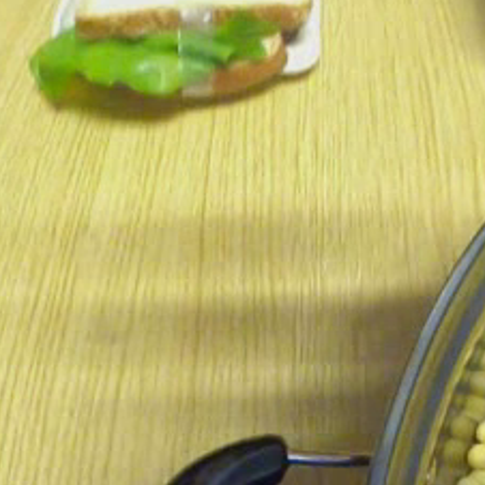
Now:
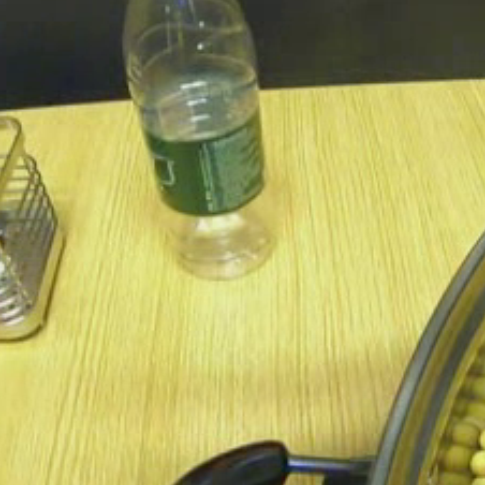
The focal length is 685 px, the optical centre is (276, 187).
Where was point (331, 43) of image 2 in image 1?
out of view
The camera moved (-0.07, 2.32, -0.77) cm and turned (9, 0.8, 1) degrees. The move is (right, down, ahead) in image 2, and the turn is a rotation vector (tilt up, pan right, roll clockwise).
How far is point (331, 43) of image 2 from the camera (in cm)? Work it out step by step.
Match in image 1: out of view, so can't triangulate
Estimated depth ≈ 66.1 cm
